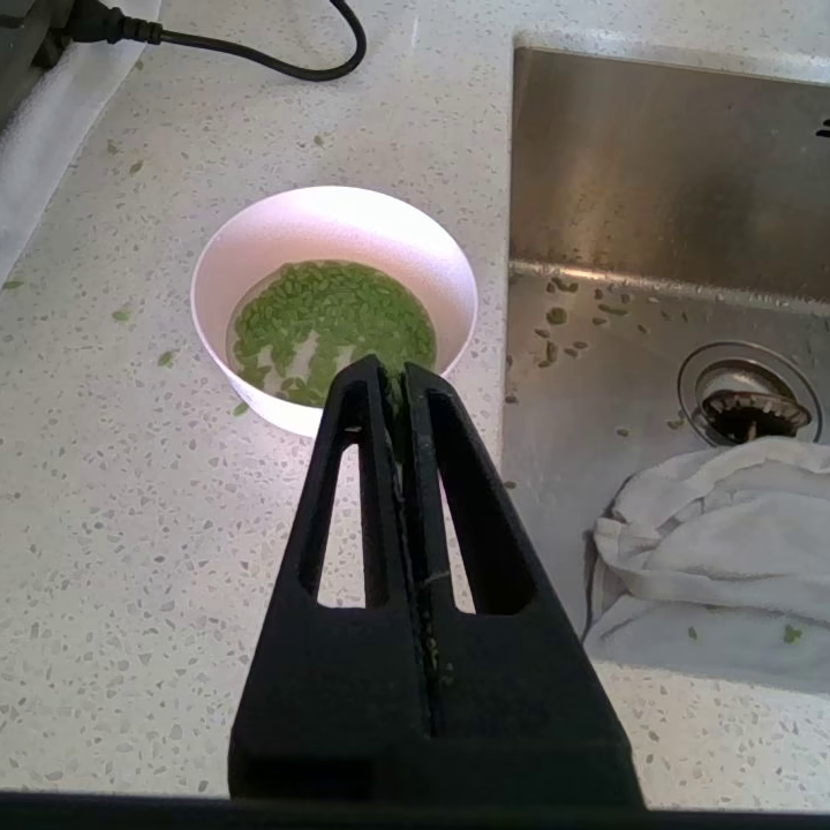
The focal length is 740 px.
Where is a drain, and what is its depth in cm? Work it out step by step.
Position in the image: (747, 395)
Opposite edges: (679, 396), (812, 389)
Size in pixels = √((812 - 679)² + (396 - 389)²) = 133 px
Real size ≈ 11.5 cm
Distance from the camera = focal length × real size / size in pixels = 740 × 11.5 / 133 = 64.0 cm
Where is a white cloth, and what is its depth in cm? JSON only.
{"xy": [823, 568], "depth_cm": 52.8}
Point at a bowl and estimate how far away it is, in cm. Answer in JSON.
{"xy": [316, 223], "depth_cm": 33.5}
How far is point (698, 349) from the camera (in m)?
0.621
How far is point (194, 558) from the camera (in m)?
0.305
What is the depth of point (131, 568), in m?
0.302
